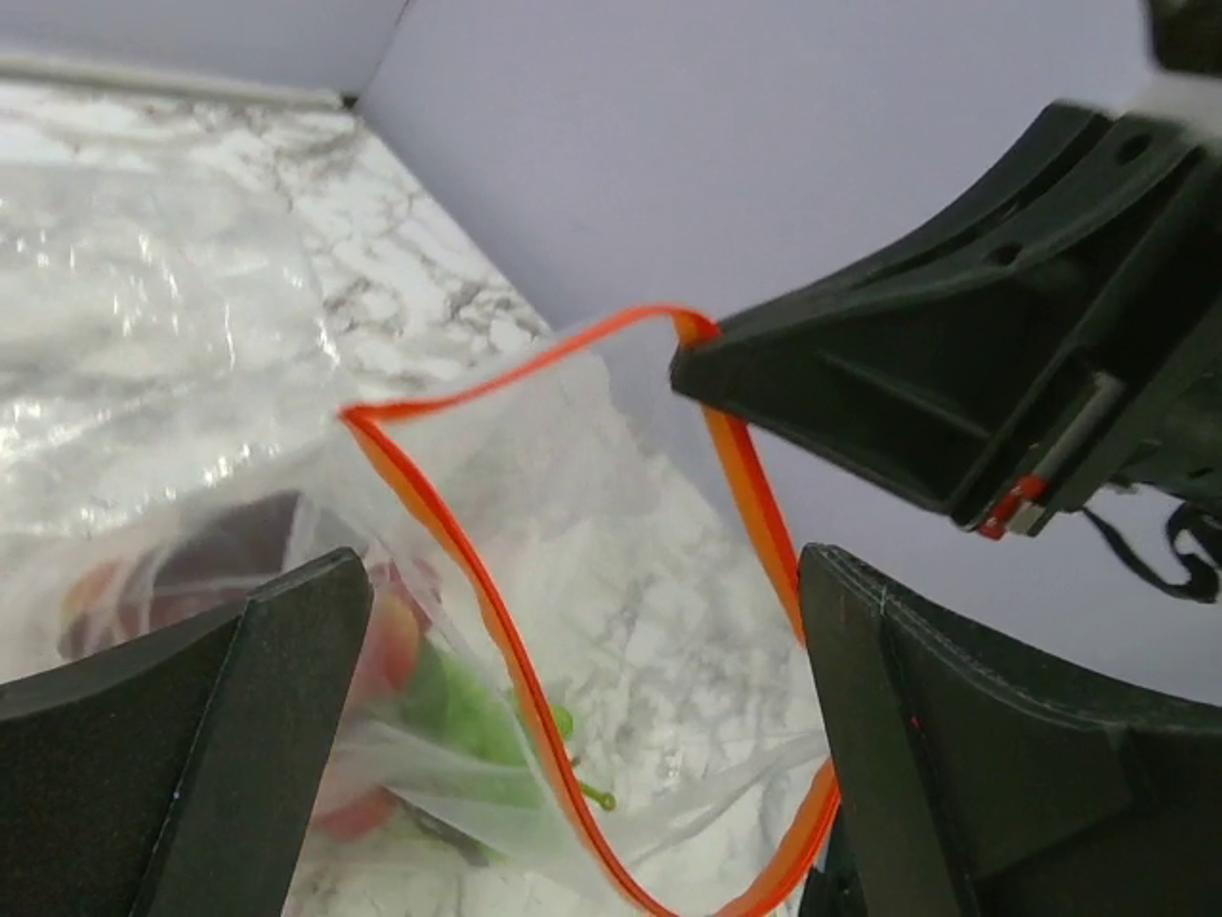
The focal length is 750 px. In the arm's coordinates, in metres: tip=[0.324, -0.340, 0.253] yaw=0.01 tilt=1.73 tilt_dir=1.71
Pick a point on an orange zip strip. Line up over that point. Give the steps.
Orange zip strip: pixel (770, 543)
Going straight down, the gripper lands: below the picture
Error right in the picture ≈ 0.063 m
Error up in the picture ≈ 0.044 m
Picture right, in the arm's axes = (cos(yaw), sin(yaw)) = (cos(0.01), sin(0.01)) = (1.000, 0.010)
Picture up, in the arm's axes = (-sin(yaw), cos(yaw)) = (-0.010, 1.000)
Move = error right × picture right + error up × picture up = 0.063 × (1.000, 0.010) + 0.044 × (-0.010, 1.000) = (0.063, 0.045) m
Target = tip + move = (0.324, -0.340) + (0.063, 0.045) = (0.387, -0.295) m
Length of the move = √(0.063² + 0.045²) = 0.077 m
Lined up already (within 0.02 m)? 0.077 ≥ 0.02, so no
